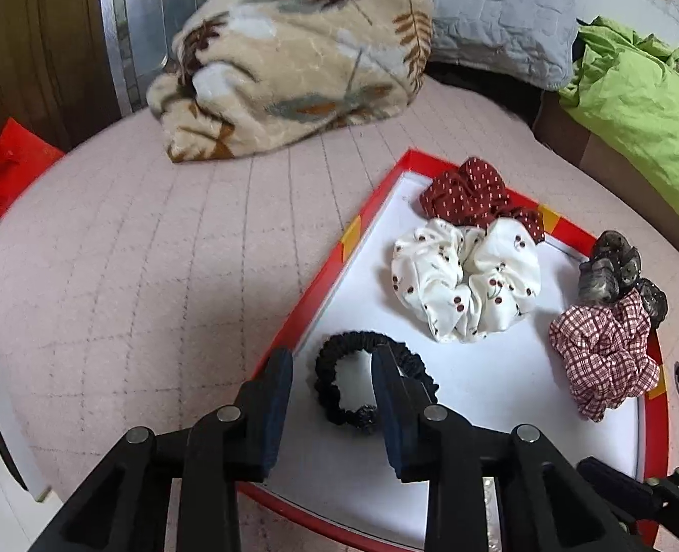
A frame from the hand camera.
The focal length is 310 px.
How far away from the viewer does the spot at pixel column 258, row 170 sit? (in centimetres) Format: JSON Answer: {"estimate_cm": 25.5}
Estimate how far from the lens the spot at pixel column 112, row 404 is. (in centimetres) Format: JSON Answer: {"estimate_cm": 12.1}
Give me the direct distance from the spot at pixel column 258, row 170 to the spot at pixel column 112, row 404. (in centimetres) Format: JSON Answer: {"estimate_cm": 21.5}
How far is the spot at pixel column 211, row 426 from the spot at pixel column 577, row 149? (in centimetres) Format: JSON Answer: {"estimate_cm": 64.0}
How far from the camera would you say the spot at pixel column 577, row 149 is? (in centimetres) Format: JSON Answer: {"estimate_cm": 41.0}
